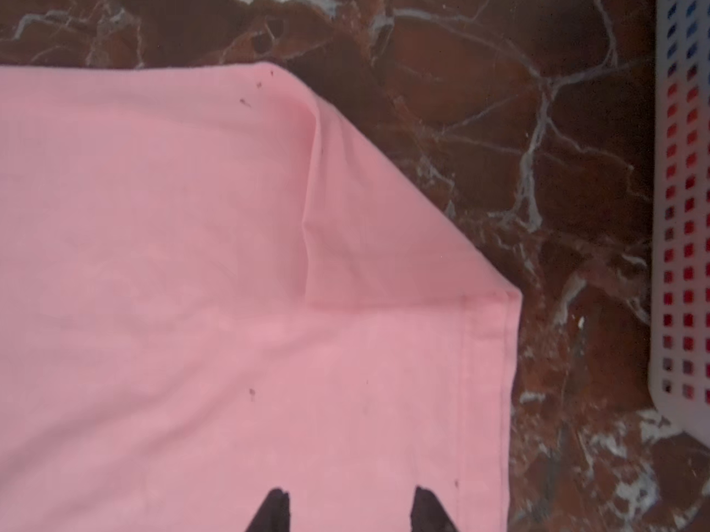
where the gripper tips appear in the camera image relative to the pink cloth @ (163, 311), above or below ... below
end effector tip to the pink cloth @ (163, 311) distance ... 5.4 in
